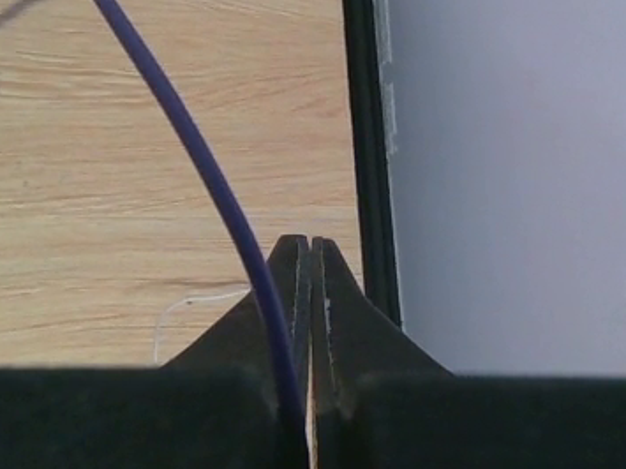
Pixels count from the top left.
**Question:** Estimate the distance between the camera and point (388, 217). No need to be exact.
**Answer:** Around 526 mm.

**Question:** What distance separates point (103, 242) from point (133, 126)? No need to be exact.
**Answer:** Around 61 mm.

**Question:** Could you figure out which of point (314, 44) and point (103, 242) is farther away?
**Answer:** Point (314, 44).

